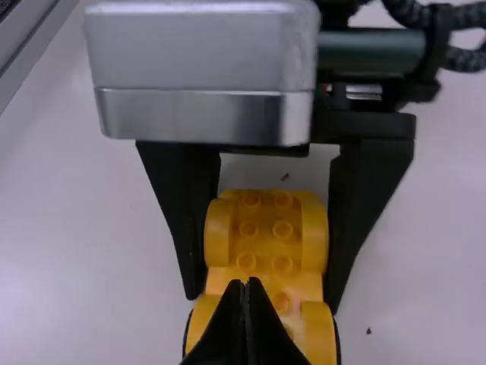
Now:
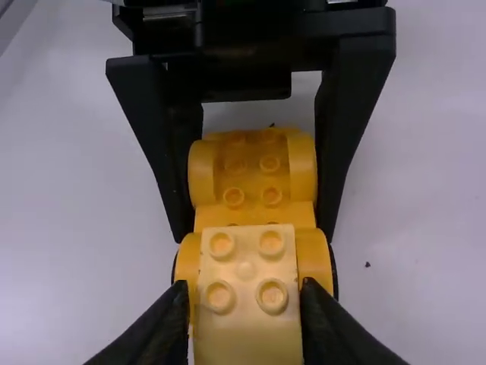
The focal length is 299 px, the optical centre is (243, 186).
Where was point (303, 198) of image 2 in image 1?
[313, 269]
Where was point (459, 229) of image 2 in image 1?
[458, 305]
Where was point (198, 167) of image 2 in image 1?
[218, 234]
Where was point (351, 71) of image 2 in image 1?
[368, 171]
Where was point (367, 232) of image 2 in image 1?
[370, 300]
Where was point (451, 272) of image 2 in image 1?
[448, 349]
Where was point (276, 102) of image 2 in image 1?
[291, 156]
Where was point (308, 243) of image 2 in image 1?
[318, 322]
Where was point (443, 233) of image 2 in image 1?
[442, 307]
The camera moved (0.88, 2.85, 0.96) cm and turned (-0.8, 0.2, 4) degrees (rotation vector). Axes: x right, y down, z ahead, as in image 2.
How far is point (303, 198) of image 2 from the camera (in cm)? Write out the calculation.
Same point in image 1: (313, 269)
Lens distortion: small
With the camera's turn undone = (313, 269) rotated by (0.8, -0.2, -4) degrees = (317, 259)
Disparity in y = 259 − 198 = 61 px
Pixels from centre = 259 − 186 = 73 px
Depth = (focal length × move down − pixels from centre × move ahead) ÷ disparity = (299 × 2.85 − 73 × 0.96) ÷ 61 = (852.15 − 70.08) ÷ 61 = 782.07 ÷ 61 = 12.8 cm
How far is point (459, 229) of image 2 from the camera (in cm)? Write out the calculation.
Same point in image 1: (458, 305)
Lens distortion: small
With the camera's turn undone = (458, 305) rotated by (0.8, -0.2, -4) degrees = (463, 285)
Disparity in y = 285 − 229 = 56 px
Pixels from centre = 285 − 186 = 99 px
Depth = (focal length × move down − pixels from centre × move ahead) ÷ disparity = (299 × 2.85 − 99 × 0.96) ÷ 56 = (852.15 − 95.04) ÷ 56 = 757.11 ÷ 56 = 13.5 cm
